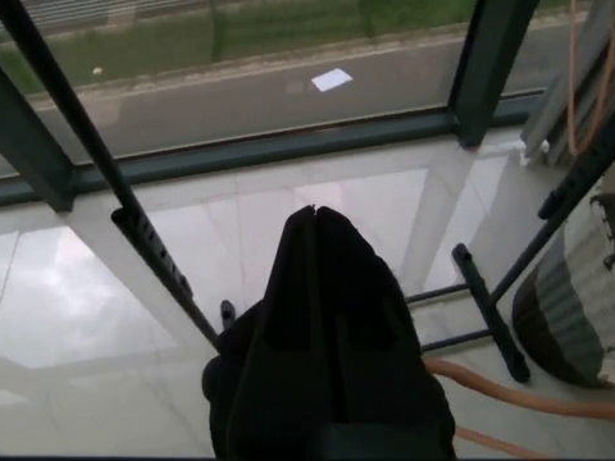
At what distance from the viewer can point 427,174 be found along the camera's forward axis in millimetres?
1467

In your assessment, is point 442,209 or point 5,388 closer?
point 5,388

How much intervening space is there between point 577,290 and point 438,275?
0.415 meters

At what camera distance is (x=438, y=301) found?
1224mm

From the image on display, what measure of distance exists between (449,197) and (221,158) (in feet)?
2.588

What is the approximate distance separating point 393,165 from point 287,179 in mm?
376

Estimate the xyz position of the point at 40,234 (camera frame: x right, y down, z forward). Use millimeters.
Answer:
(-912, 15, 1358)

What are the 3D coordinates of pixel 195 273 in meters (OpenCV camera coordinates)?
(-0.351, 0.133, 1.279)

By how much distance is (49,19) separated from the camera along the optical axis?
1057 mm

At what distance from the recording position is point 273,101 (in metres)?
1.411

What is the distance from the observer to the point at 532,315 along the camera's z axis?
1.072m

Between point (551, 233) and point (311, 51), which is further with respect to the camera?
point (311, 51)

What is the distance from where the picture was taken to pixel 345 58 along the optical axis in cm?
133.0

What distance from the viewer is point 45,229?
1.372 m

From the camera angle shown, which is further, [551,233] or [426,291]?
[426,291]

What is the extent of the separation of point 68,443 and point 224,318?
500mm

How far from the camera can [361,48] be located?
131.3 cm

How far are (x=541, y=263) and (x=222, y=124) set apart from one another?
1.056 metres

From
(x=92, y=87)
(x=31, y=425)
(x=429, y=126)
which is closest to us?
(x=31, y=425)

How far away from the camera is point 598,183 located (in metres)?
0.928

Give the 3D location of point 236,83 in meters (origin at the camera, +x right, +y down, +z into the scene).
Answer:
(-0.231, -0.471, 1.327)

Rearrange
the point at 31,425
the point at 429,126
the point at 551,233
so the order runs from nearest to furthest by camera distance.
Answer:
the point at 551,233 → the point at 31,425 → the point at 429,126

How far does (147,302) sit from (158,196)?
0.405 metres
